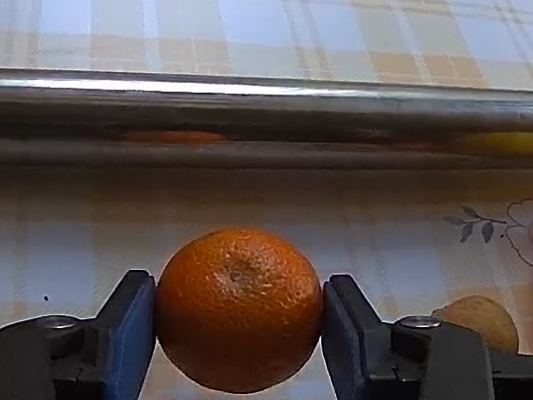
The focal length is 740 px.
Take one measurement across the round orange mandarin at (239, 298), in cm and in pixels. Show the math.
Real span ≈ 3.2 cm
Endpoints: (239, 228), (239, 393)
Apparent span = 393 − 228 = 165 px
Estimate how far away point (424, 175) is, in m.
0.24
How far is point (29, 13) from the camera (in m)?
0.26
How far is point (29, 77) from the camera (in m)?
0.20
